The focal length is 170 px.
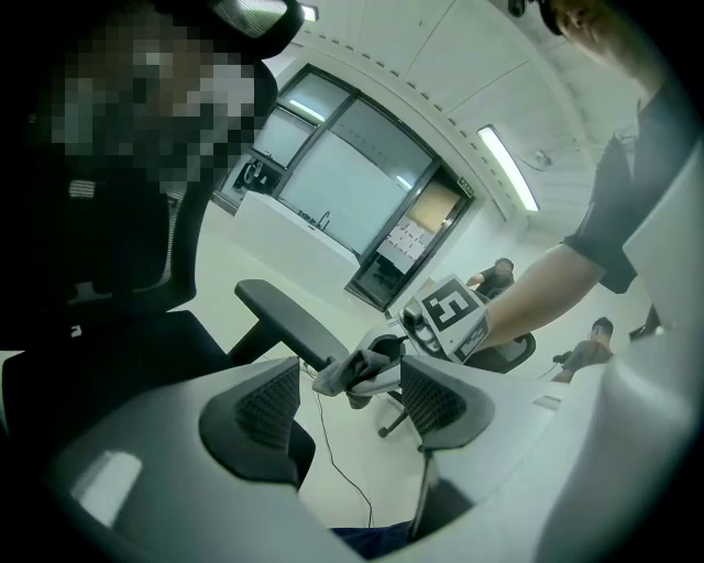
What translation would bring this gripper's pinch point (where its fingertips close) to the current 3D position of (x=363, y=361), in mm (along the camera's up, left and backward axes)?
(-53, -8, -85)

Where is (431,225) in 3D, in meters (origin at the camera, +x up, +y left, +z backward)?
(0.896, -1.424, -2.686)

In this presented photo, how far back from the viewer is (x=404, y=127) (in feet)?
6.573

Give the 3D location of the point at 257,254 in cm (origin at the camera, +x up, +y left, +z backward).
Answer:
(24.9, 104.2, -171.3)

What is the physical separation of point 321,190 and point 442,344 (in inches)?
102.63

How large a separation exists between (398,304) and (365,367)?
2.848 m

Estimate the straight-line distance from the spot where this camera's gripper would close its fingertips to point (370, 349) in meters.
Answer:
0.129

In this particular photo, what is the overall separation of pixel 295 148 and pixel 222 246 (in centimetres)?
179.6

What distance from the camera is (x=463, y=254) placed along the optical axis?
94.57 inches

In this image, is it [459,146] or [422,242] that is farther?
[422,242]

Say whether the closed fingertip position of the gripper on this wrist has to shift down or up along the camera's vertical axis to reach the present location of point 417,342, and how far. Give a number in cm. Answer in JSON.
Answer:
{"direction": "down", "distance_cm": 3.1}

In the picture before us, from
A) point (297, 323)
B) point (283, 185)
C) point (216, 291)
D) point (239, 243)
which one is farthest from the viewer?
point (283, 185)

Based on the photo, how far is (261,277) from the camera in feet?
4.980

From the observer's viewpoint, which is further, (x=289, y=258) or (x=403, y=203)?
(x=403, y=203)

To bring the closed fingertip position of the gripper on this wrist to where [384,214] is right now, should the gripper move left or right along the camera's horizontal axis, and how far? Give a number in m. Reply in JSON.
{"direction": "right", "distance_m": 0.526}

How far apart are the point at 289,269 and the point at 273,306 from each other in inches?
64.17

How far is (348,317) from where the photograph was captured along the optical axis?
202.8cm

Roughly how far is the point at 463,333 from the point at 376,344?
12.2 cm

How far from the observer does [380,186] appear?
7.742ft

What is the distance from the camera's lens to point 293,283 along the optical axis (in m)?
1.846

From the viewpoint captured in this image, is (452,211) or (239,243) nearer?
(239,243)

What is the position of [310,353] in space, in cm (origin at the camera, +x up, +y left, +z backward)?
(-12.3, 6.4, -24.6)

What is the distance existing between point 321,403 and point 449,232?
3.009 m

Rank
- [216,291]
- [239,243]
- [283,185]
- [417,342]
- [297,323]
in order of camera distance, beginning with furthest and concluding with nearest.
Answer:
[283,185], [239,243], [216,291], [297,323], [417,342]

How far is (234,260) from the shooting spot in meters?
1.436

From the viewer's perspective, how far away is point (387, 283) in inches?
119.26

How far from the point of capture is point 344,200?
239.0cm
